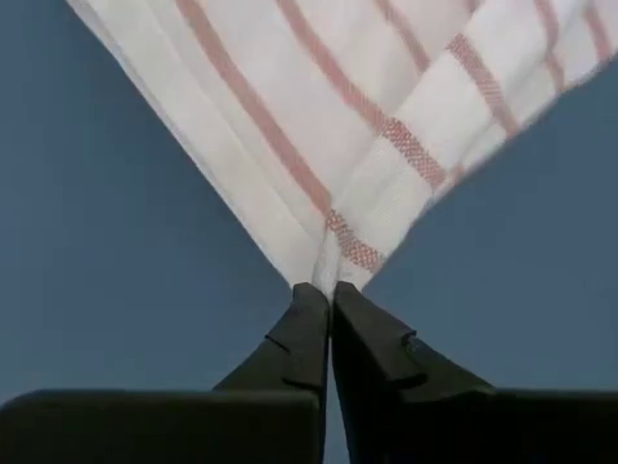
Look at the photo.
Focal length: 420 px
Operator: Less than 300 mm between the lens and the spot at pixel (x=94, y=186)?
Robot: yes
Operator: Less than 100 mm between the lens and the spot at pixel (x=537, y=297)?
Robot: no
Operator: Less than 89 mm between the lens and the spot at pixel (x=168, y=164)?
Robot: no
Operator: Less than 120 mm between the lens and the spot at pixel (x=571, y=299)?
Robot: no
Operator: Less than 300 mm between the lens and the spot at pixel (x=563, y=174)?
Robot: yes
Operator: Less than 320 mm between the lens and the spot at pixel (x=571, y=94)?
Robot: yes
